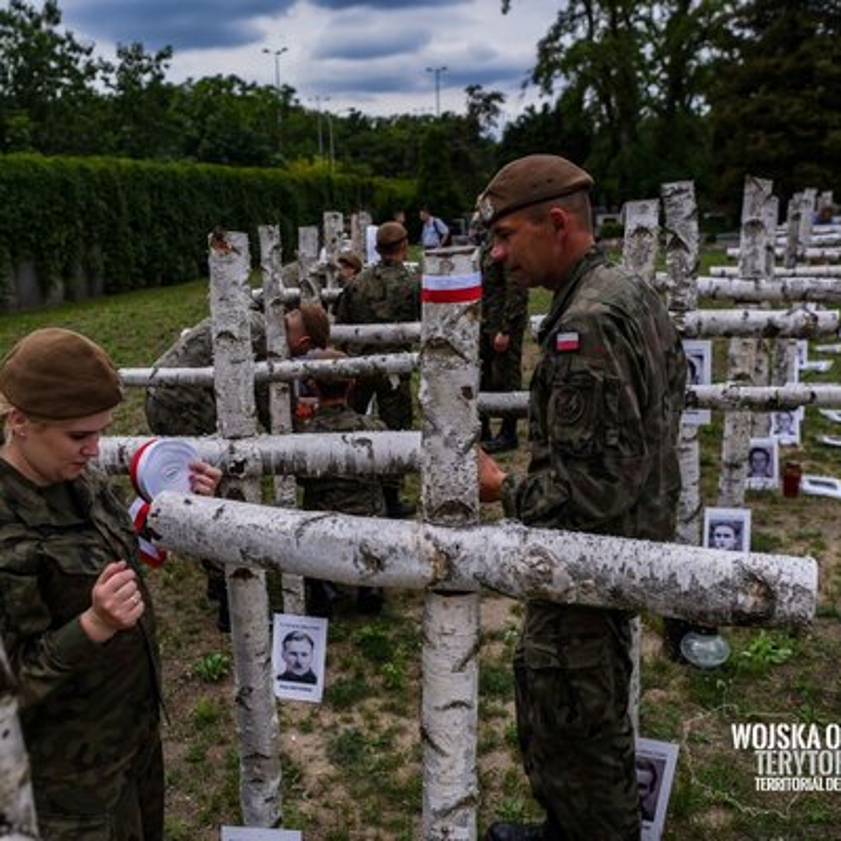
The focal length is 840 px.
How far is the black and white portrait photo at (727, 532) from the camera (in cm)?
496.9
